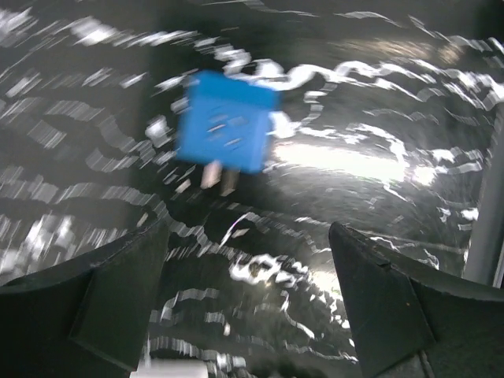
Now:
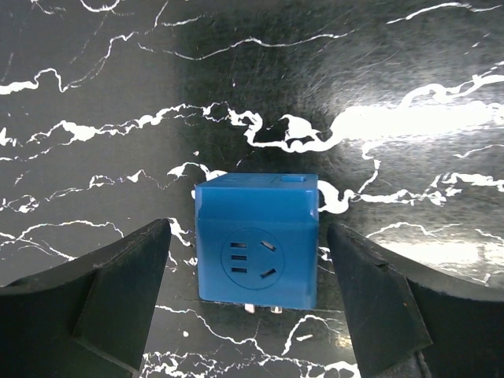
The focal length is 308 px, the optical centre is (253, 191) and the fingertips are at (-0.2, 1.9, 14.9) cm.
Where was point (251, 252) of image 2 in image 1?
[228, 122]
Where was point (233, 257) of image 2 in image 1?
[214, 123]
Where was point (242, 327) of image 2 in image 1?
[195, 215]
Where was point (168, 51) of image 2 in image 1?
out of view
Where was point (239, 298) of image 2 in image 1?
[210, 154]
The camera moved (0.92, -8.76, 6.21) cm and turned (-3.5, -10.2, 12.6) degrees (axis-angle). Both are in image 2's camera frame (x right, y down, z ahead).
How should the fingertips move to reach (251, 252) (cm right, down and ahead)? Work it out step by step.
In image 1: (228, 122)
Lens distortion: small
With the camera's turn undone = (228, 122) rotated by (3.5, 10.2, -12.6) degrees = (266, 103)
Disparity in y = 103 - 252 = -149 px
Pixels from centre = 103 - 191 = -88 px
Depth = (focal length * move down - pixels from centre * move ahead) / disparity = (308 * (-8.76) - (-88) * 6.21) / (-149) = (-2698.08 - (-546.48)) / (-149) = -2151.6 / (-149) = 14.4 cm
Right of the camera = (x - centre x) * depth / focal length = (251 - 253) * 14.4 / 308 = -0.1 cm
Down from the camera = (y - centre y) * depth / focal length = (252 - 191) * 14.4 / 308 = 2.9 cm
Offset = (right, down, depth) - fingertips = (-0.1, 2.9, 14.4) - (-0.2, 1.9, 14.9) = (0.1, 1.0, -0.5) cm
Is that point where the fingertips would close? yes
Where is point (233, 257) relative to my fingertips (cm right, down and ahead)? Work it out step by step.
In image 1: (214, 123)
Lens distortion: small
With the camera's turn undone = (214, 123) rotated by (3.5, 10.2, -12.6) degrees = (252, 108)
Disparity in y = 108 - 257 = -149 px
Pixels from centre = 108 - 191 = -83 px
Depth = (focal length * move down - pixels from centre * move ahead) / disparity = (308 * (-8.76) - (-83) * 6.21) / (-149) = (-2698.08 - (-515.43)) / (-149) = -2182.65 / (-149) = 14.6 cm
Right of the camera = (x - centre x) * depth / focal length = (233 - 253) * 14.6 / 308 = -0.9 cm
Down from the camera = (y - centre y) * depth / focal length = (257 - 191) * 14.6 / 308 = 3.1 cm
Offset = (right, down, depth) - fingertips = (-0.9, 3.1, 14.6) - (-0.2, 1.9, 14.9) = (-0.7, 1.2, -0.3) cm
Is that point where the fingertips would close? yes
